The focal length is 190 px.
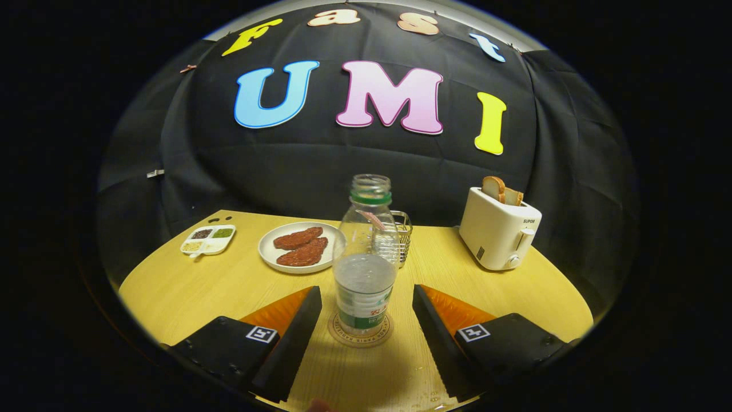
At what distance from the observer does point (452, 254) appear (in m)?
0.435

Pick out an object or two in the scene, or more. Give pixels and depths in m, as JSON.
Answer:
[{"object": "coaster", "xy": [360, 335], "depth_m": 0.195}]

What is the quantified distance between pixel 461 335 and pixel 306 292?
11.8 centimetres

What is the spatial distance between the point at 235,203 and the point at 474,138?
97.5 cm

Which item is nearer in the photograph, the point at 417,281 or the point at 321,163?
the point at 417,281

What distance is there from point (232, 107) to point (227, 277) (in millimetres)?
658

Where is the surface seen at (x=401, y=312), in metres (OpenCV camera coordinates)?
(0.049, 0.177, 0.253)

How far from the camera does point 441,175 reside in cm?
61.6

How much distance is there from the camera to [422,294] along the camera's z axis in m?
0.129

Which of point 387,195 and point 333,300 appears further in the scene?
point 333,300

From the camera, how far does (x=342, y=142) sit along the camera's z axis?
1.773ft

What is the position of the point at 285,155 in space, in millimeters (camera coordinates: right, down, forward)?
(-278, -215, 540)

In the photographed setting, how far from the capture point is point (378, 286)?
148mm

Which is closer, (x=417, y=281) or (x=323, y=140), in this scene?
(x=417, y=281)

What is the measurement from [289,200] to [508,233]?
64.4cm

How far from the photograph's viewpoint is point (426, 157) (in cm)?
58.6

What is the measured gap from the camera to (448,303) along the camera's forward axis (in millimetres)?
111

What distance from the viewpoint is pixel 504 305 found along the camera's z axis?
0.769 ft
